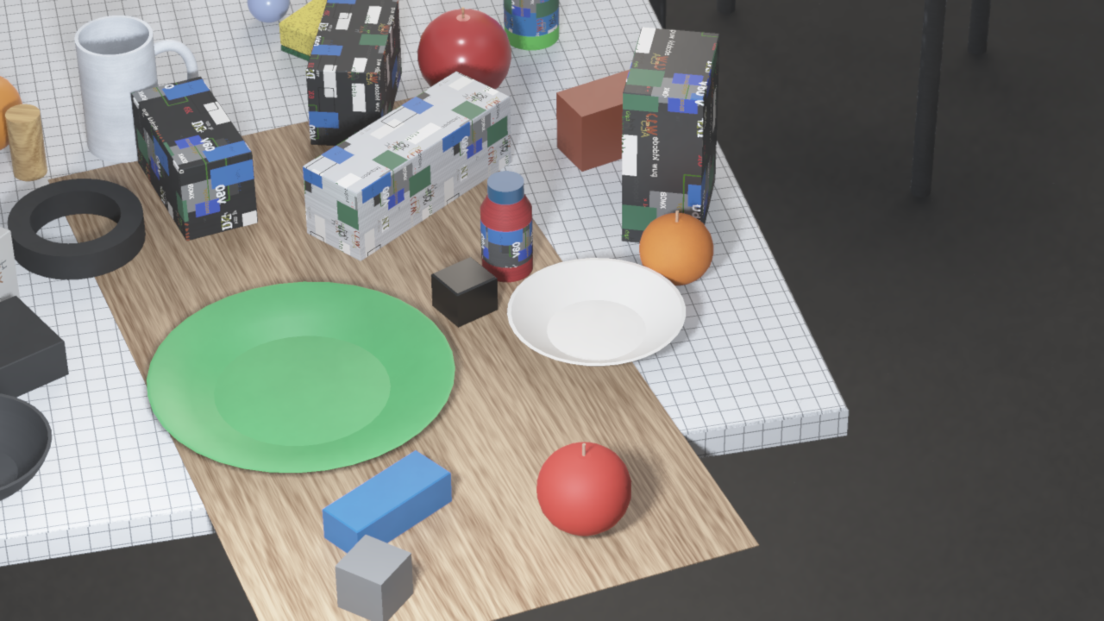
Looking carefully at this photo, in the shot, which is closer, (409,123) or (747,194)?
(409,123)

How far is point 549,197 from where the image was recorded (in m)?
2.60

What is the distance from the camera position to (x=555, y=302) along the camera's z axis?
246.9cm

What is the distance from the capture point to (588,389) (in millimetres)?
2391

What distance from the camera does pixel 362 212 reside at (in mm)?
2504

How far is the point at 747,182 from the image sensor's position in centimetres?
417.9

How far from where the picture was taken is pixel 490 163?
261.8cm

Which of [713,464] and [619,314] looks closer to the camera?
[619,314]

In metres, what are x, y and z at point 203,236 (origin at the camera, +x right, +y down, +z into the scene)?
(-0.293, -0.062, 2.559)

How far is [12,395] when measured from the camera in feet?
7.83

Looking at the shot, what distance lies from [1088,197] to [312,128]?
1760 millimetres

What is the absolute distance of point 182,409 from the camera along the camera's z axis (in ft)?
7.72

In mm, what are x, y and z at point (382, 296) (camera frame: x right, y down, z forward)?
(-137, -12, 2457)

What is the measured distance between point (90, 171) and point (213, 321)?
0.27m

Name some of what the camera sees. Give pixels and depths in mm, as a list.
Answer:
- box [407, 165]: 2526 mm
- plate [300, 377]: 2400 mm

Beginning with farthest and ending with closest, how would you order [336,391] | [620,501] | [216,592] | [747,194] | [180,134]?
1. [747,194]
2. [216,592]
3. [180,134]
4. [336,391]
5. [620,501]

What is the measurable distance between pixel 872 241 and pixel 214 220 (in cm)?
167.3

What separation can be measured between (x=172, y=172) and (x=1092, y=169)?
6.476 ft
